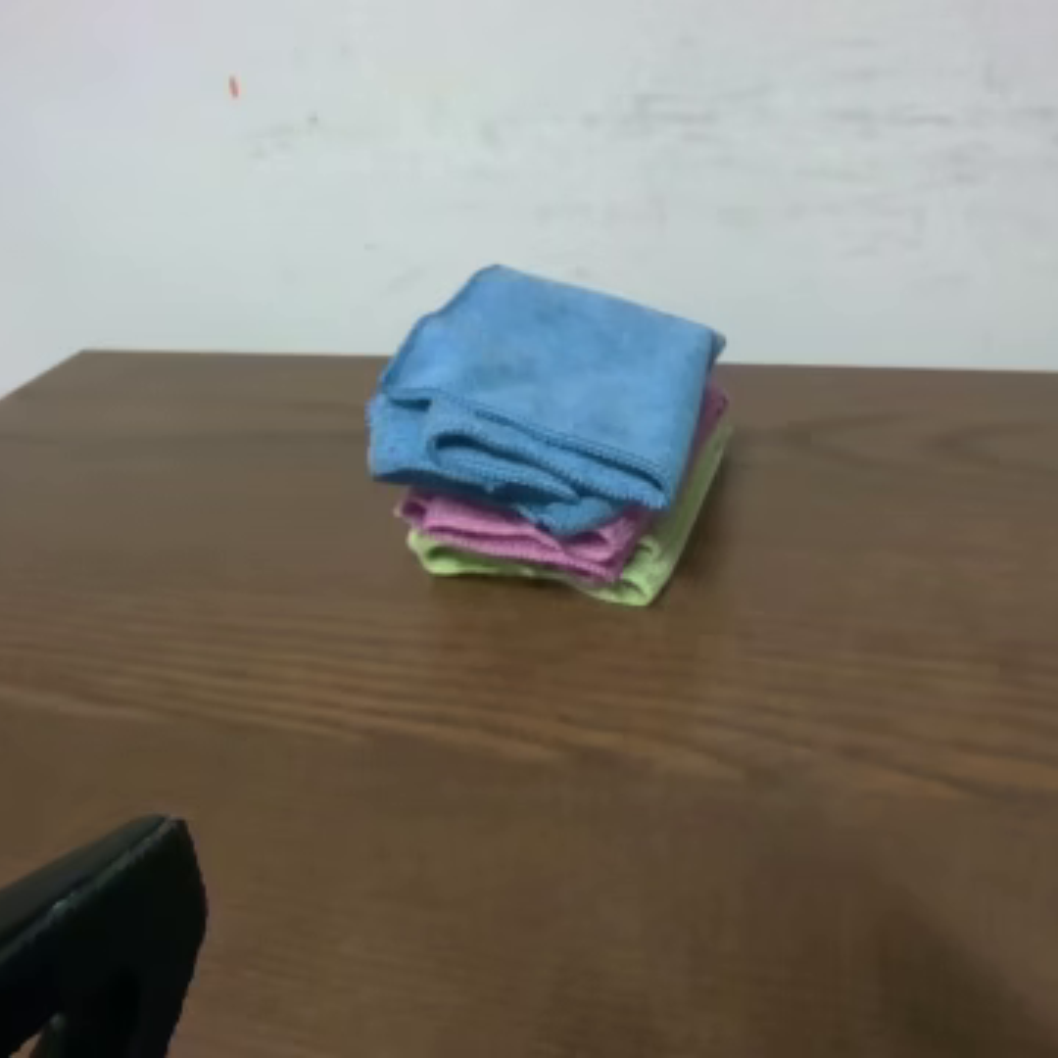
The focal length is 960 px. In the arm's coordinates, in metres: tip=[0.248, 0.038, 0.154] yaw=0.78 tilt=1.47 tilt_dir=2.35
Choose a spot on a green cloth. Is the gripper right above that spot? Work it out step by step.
Green cloth: at (451, 559)
Going straight down, the gripper lands: below the image
Offset right in the image ≈ -0.085 m
Offset up in the image ≈ 0.291 m
Image right, in the arm's axes = (cos(yaw), sin(yaw)) = (cos(0.78), sin(0.78)) = (0.711, 0.703)
Image up, in the arm's axes = (-sin(yaw), cos(yaw)) = (-0.703, 0.711)
Move = offset right × image right + offset up × image up = -0.085 × (0.711, 0.703) + 0.291 × (-0.703, 0.711) = (-0.265, 0.147) m
Goal = tip + move = (0.248, 0.038) + (-0.265, 0.147) = (-0.017, 0.185) m
Length of the move = √((-0.265)² + 0.147²) = 0.303 m
Lined up (within 0.02 m)? 0.303 ≥ 0.02, so no
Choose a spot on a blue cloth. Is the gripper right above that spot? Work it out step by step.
Blue cloth: at (536, 409)
Going straight down, the gripper lands: below the image
Offset right in the image ≈ -0.038 m
Offset up in the image ≈ 0.280 m
Image right, in the arm's axes = (cos(yaw), sin(yaw)) = (cos(0.78), sin(0.78)) = (0.711, 0.703)
Image up, in the arm's axes = (-sin(yaw), cos(yaw)) = (-0.703, 0.711)
Move = offset right × image right + offset up × image up = -0.038 × (0.711, 0.703) + 0.280 × (-0.703, 0.711) = (-0.224, 0.172) m
Goal = tip + move = (0.248, 0.038) + (-0.224, 0.172) = (0.024, 0.210) m
Length of the move = √((-0.224)² + 0.172²) = 0.282 m
Lined up (within 0.02 m)? 0.282 ≥ 0.02, so no
